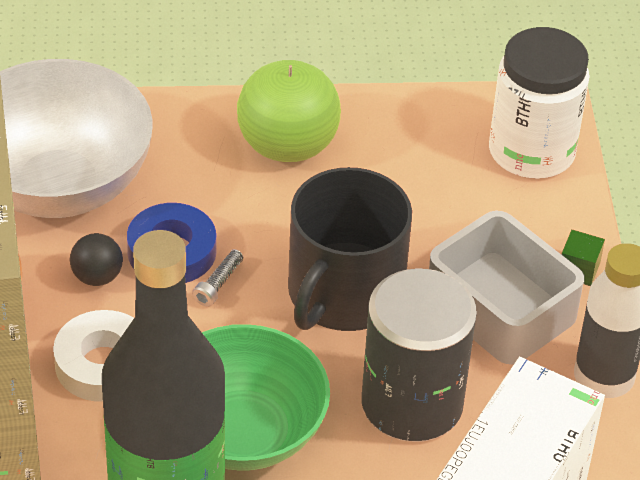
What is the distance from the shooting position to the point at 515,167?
5.497 ft

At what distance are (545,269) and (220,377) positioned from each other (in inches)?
14.95

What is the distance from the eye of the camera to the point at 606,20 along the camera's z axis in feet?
10.386

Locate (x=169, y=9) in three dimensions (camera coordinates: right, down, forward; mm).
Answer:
(-225, -344, 3147)

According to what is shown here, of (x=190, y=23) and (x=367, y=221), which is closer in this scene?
(x=367, y=221)

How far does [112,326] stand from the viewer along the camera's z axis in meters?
1.541

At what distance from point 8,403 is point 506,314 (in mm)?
457

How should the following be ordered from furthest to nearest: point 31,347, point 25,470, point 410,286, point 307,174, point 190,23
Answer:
point 190,23, point 307,174, point 31,347, point 410,286, point 25,470

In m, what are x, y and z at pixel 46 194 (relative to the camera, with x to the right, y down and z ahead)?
(-0.204, -0.034, 1.572)

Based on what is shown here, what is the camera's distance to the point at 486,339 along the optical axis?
155.5 cm

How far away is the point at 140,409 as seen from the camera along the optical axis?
1270mm

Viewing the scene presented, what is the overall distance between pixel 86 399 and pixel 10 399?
25.3cm

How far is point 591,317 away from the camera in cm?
149.0

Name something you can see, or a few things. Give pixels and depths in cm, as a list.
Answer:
- mug (345, 225): 161.2 cm
- cube (584, 253): 159.7 cm

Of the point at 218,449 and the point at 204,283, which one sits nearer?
the point at 218,449

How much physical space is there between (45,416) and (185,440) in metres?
0.246

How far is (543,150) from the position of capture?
1.656 m

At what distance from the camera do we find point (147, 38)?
10.175 feet
